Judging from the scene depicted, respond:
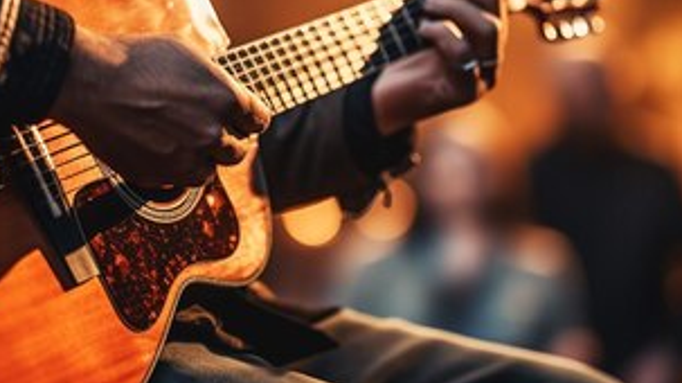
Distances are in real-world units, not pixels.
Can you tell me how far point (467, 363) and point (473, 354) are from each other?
3cm

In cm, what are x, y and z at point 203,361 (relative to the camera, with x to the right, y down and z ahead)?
(-17, 21, 148)

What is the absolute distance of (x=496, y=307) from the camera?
4.65 metres

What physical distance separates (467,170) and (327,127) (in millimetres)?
2851

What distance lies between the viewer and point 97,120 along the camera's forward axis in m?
1.29

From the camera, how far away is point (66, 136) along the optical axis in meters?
1.41

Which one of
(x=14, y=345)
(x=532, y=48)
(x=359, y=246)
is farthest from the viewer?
(x=532, y=48)

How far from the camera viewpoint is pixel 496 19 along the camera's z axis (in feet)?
6.53

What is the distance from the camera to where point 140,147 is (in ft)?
4.36

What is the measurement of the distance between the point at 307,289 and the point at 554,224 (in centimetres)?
303

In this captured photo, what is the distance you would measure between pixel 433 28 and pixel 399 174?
11.7 inches

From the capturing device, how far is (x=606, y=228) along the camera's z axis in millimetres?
5175

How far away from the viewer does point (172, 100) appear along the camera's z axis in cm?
134

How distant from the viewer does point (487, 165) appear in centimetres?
490

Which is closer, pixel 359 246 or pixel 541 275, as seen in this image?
pixel 541 275

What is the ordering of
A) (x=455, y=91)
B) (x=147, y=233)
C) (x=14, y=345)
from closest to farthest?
(x=14, y=345)
(x=147, y=233)
(x=455, y=91)

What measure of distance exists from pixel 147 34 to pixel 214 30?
0.33 metres

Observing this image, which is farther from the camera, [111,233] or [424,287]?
[424,287]

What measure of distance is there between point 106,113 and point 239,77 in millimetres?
458

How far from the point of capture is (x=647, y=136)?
19.9ft

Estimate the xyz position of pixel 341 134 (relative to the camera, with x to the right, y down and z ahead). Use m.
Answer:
(0.00, -0.10, 2.03)

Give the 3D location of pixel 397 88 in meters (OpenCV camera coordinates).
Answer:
(0.09, -0.17, 1.99)

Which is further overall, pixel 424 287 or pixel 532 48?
pixel 532 48
